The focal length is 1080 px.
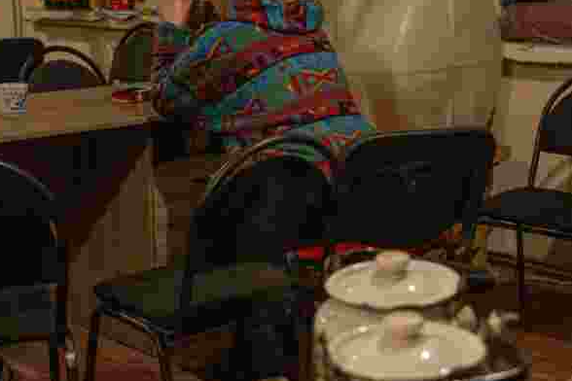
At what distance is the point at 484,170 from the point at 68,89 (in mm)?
1559

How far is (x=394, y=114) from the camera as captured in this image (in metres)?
3.41

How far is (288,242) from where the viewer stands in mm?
2275

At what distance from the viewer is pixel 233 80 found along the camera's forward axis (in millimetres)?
2650

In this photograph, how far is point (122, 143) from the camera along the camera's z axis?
10.1 ft

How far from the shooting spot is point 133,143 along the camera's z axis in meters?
3.05

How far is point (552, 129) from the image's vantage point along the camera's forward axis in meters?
3.41

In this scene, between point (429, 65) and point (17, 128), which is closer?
point (17, 128)

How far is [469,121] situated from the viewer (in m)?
3.59

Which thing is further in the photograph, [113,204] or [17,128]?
[113,204]

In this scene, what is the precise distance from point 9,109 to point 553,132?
167cm

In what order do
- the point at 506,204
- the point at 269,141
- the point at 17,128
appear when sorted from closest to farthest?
the point at 269,141, the point at 17,128, the point at 506,204

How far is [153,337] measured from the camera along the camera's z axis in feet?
7.12

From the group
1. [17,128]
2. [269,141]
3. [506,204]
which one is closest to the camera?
[269,141]

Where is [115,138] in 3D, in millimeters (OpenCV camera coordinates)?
(-478, -146, 3079)

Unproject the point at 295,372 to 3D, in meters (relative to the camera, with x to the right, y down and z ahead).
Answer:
(0.02, 0.48, 2.84)

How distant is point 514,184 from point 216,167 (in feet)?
4.25

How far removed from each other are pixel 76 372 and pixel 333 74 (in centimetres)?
105

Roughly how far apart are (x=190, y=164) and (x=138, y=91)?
255 millimetres

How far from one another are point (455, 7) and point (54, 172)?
137 cm

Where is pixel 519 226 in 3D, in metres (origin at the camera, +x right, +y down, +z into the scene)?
(0.66, 0.10, 3.05)

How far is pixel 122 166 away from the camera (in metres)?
3.10

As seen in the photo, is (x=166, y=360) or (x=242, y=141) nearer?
(x=166, y=360)
